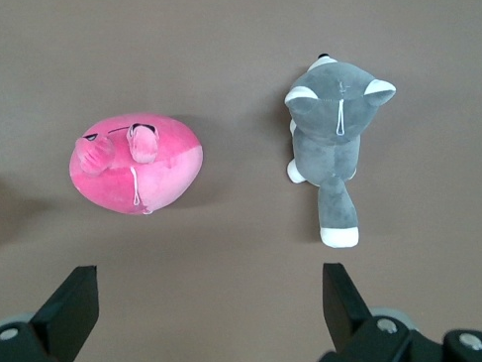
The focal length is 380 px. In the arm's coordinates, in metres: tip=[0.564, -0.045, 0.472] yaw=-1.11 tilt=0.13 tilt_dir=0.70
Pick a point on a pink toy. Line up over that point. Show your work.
Pink toy: at (136, 162)
Where the gripper would land: (236, 171)
Offset right in the image ≈ -0.124 m
Offset up in the image ≈ 0.027 m
Image right, in the arm's axes = (cos(yaw), sin(yaw)) = (cos(-1.11), sin(-1.11)) = (0.445, -0.896)
Image up, in the arm's axes = (-sin(yaw), cos(yaw)) = (0.896, 0.445)
Move = offset right * image right + offset up * image up = -0.124 * (0.445, -0.896) + 0.027 * (0.896, 0.445) = (-0.031, 0.123) m
New position = tip + move = (0.564, -0.045) + (-0.031, 0.123) = (0.533, 0.078) m
Length of the move = sqrt((-0.031)^2 + 0.123^2) = 0.127 m
Lined up before moving (within 0.02 m)? 0.127 >= 0.02, so no
